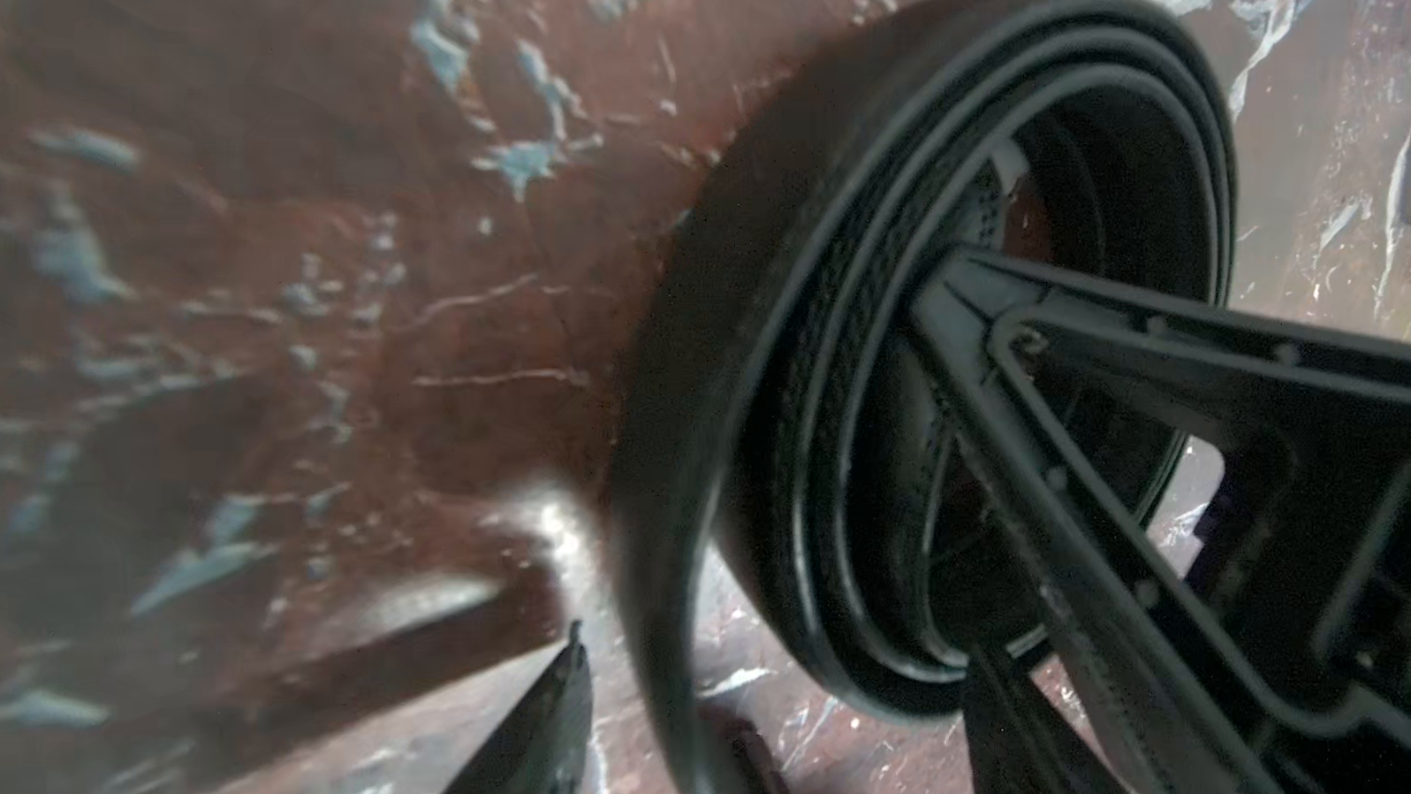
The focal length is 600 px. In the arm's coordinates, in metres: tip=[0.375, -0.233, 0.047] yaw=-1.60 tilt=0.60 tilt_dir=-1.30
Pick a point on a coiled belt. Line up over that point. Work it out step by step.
Coiled belt: at (1043, 90)
Spot straight below the gripper: (776, 659)
Gap right in the picture ≈ 0.044 m
Gap up in the picture ≈ 0.082 m
Picture right, in the arm's axes = (cos(yaw), sin(yaw)) = (cos(-1.60), sin(-1.60)) = (-0.029, -1.000)
Picture up, in the arm's axes = (-sin(yaw), cos(yaw)) = (1.000, -0.029)
Move = gap right · picture right + gap up · picture up = 0.044 · (-0.029, -1.000) + 0.082 · (1.000, -0.029) = (0.081, -0.046) m
Target = tip + move = (0.375, -0.233) + (0.081, -0.046) = (0.456, -0.279) m
Distance to move = √(0.081² + (-0.046)²) = 0.093 m
Lined up before the move (within 0.02 m)? 0.093 ≥ 0.02, so no
